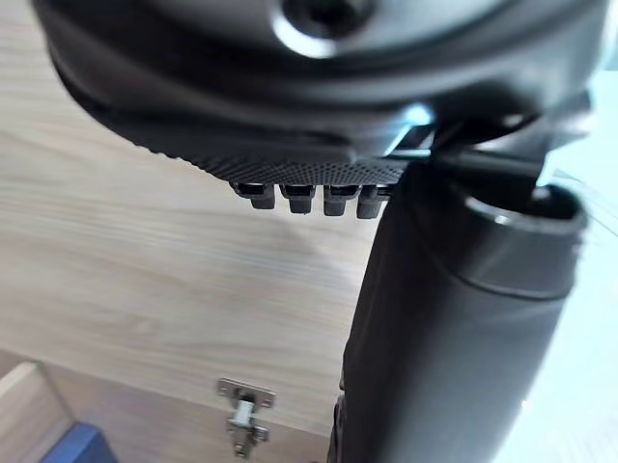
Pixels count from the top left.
Weighing point (181, 285) against point (17, 280) for camera distance, the nearer is point (181, 285).
The range from the camera to point (123, 337) is eleven inches.
The vector from point (232, 221) to point (17, 280) has a length of ten inches.
Between point (232, 221) and point (130, 17), the greater distance from the camera belongs to point (232, 221).
Going straight from point (130, 17) to point (43, 374) covers nineteen inches.
Point (181, 285) and point (123, 337) are four inches apart.
From where the picture was taken, point (81, 157) is about nine inches away.
